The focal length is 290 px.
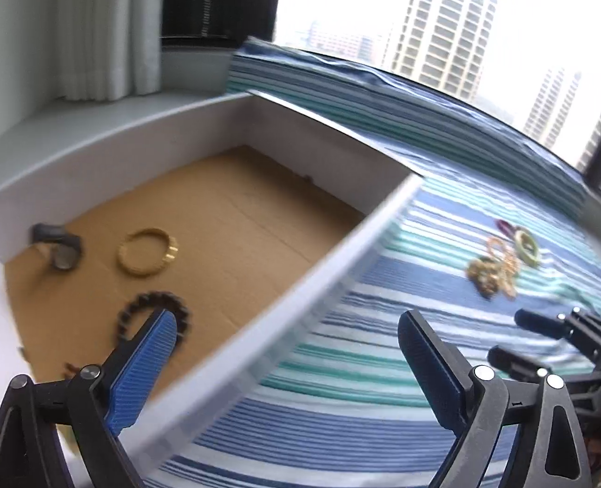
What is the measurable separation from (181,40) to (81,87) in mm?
330

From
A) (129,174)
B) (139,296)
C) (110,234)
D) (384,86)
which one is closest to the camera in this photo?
(139,296)

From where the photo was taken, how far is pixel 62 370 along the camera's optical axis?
174mm

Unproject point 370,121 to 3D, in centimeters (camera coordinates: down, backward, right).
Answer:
(-29.0, -62.6, 17.1)

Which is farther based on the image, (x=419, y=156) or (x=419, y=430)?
(x=419, y=156)

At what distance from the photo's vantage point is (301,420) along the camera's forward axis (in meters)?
0.204

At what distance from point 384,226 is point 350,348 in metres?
0.119

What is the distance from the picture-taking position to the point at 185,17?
60.7 centimetres

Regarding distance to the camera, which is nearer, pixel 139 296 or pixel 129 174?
pixel 139 296

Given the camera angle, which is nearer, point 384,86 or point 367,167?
point 367,167

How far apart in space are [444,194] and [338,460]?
1.592ft

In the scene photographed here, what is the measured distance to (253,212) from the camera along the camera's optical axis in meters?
0.362

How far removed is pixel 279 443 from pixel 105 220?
0.316 metres

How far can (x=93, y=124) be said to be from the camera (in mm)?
474

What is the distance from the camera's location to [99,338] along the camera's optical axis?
208 mm

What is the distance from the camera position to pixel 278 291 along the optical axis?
0.288 meters

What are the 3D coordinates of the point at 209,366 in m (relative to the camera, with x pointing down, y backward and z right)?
(0.064, -0.133, -0.046)

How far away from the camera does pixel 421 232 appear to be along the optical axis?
1.329ft

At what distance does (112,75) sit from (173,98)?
0.188 m

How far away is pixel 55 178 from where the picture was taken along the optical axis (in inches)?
9.21

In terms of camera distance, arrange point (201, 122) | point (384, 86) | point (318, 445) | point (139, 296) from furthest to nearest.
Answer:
point (384, 86) → point (201, 122) → point (139, 296) → point (318, 445)

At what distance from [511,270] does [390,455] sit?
36.6 centimetres

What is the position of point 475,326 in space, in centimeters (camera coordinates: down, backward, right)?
(10.5, -30.1, 22.0)
